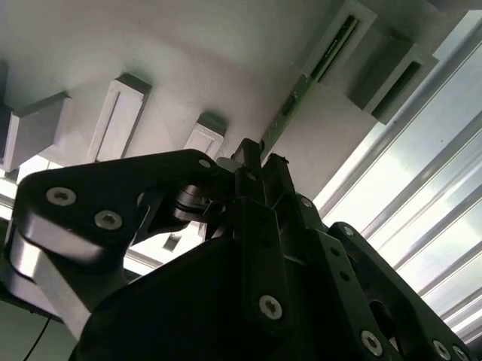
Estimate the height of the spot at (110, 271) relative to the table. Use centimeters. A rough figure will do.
12cm.
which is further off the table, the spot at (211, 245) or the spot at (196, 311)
The spot at (196, 311).
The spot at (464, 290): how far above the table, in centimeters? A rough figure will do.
0cm.
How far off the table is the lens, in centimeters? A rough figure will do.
16cm.
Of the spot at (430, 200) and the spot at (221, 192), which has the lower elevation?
The spot at (430, 200).
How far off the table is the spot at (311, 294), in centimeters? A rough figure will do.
11cm.
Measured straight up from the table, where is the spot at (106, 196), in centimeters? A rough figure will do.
10cm.
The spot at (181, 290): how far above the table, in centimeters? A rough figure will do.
12cm.
